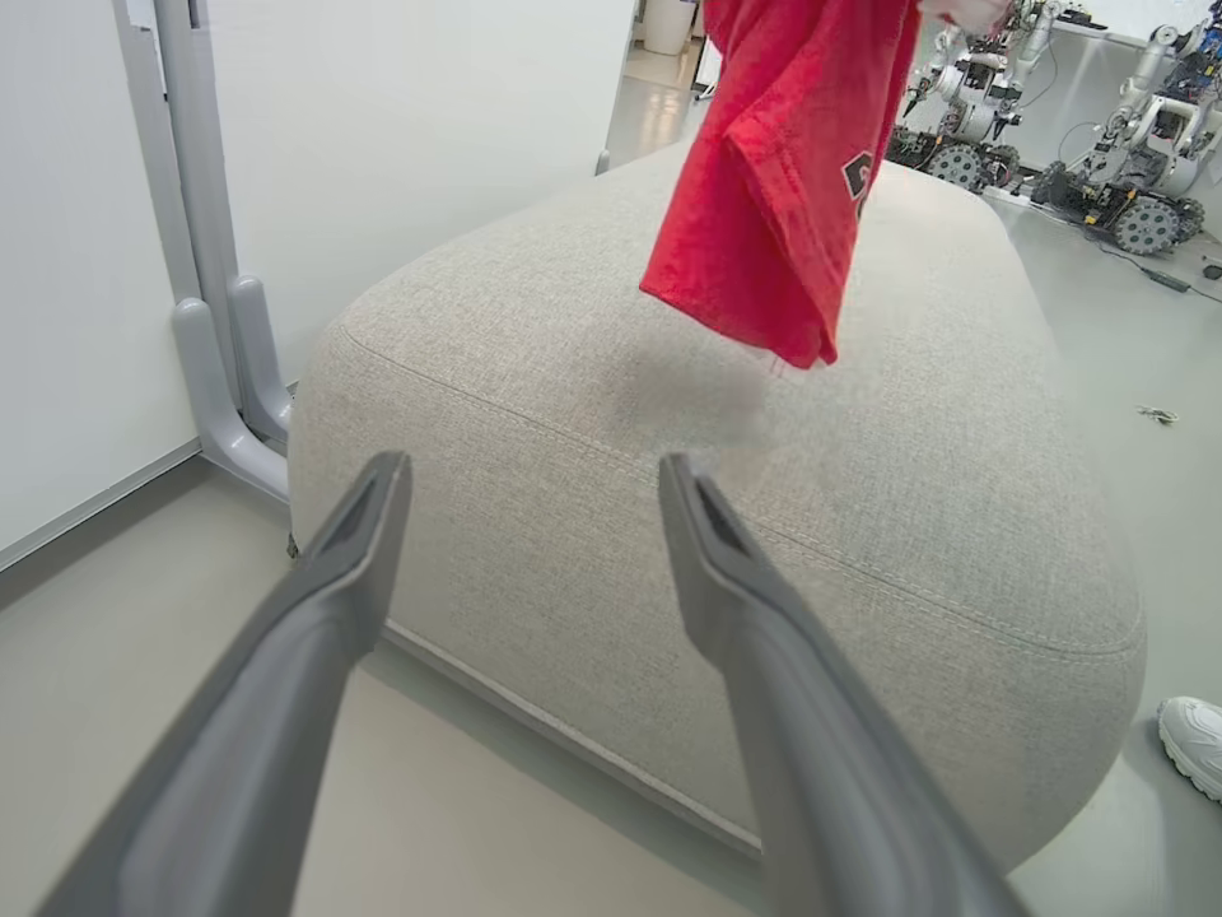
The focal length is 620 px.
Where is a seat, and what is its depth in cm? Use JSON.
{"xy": [910, 511], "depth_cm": 32.8}
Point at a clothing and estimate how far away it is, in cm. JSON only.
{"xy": [786, 191], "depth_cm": 25.3}
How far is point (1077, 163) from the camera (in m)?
2.796
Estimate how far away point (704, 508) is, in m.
0.092
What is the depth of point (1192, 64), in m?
2.252
